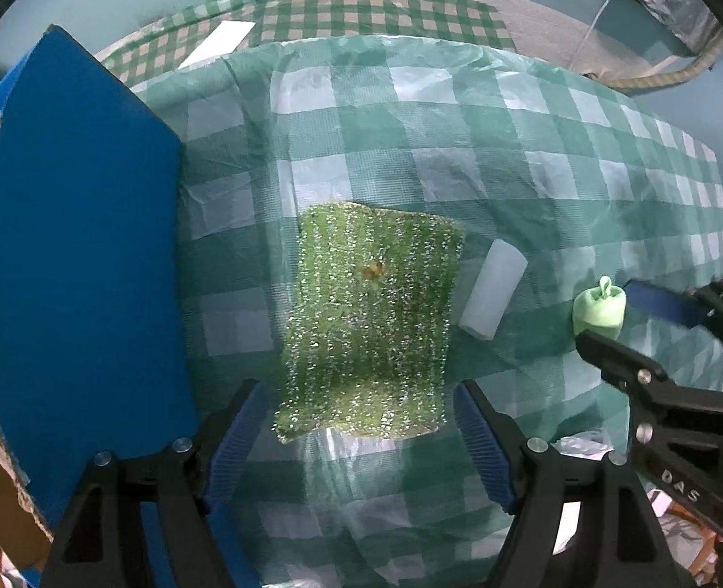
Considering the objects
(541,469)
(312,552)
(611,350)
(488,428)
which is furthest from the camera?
(312,552)

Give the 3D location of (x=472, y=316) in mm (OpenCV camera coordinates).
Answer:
(51, 10, 133)

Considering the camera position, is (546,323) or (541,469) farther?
(546,323)

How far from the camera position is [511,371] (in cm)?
14.6

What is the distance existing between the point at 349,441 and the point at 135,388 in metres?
0.104

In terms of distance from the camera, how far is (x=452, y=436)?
144 mm

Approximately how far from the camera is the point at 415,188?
14.3 centimetres

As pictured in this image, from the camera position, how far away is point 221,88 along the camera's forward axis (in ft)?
0.444

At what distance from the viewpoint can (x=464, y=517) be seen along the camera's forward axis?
0.145 meters

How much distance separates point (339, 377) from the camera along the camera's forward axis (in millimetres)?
126

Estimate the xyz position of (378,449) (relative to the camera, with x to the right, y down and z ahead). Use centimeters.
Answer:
(0.9, 8.0, 14.2)

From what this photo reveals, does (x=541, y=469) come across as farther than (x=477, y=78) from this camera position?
No

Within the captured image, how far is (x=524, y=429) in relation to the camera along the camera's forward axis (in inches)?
5.77

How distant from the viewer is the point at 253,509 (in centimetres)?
13.9

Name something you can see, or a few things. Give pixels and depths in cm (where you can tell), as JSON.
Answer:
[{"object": "green glittery scouring cloth", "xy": [368, 322], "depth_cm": 12.8}, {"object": "smaller green-checked cloth", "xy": [360, 14]}, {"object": "white foam cylinder", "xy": [494, 290], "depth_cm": 13.3}]

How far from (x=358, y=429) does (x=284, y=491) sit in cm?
6.2

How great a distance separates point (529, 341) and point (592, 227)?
0.285ft

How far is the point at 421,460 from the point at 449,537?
0.073 metres
